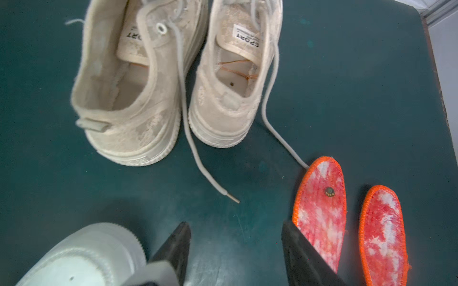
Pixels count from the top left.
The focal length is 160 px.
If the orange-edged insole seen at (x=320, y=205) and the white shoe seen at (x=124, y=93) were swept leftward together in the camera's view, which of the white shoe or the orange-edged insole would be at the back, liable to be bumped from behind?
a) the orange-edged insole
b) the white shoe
a)
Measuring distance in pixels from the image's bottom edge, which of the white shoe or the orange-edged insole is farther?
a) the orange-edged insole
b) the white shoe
b)
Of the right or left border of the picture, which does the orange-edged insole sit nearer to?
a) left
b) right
b)
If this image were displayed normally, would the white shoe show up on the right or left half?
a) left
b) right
a)
